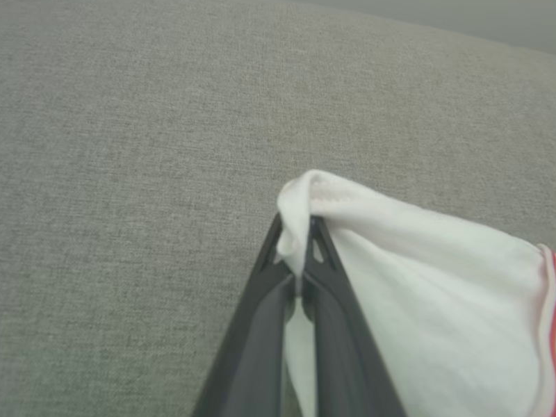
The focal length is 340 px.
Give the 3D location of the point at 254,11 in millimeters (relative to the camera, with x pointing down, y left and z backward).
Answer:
(-167, 20, -279)

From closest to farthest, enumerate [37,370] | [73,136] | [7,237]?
[37,370] → [7,237] → [73,136]

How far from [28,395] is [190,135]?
12.9 cm

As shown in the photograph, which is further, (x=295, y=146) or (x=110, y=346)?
(x=295, y=146)

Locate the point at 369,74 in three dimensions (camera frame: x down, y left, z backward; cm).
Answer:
(-9.8, -6.7, -24.2)

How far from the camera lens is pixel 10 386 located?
0.114 meters

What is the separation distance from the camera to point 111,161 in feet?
0.544

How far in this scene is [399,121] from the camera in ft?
0.704

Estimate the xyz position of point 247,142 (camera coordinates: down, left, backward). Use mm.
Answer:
(-37, 17, -185)

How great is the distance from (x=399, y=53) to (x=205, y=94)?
17.1 cm

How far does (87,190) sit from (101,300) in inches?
2.10

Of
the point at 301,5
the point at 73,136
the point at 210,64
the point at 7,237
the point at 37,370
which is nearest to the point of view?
the point at 37,370

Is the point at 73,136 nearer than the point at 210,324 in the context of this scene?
No

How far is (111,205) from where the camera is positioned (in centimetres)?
15.3

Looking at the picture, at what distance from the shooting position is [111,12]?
0.245m

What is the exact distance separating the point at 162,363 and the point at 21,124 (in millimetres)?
142

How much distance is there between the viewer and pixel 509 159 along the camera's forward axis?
210 millimetres

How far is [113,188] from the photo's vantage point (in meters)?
0.158

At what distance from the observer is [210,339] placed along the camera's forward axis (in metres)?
0.130

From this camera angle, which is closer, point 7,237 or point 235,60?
point 7,237

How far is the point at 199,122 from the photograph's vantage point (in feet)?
0.616

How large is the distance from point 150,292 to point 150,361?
2.5 centimetres

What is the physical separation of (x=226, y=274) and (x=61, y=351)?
64 millimetres
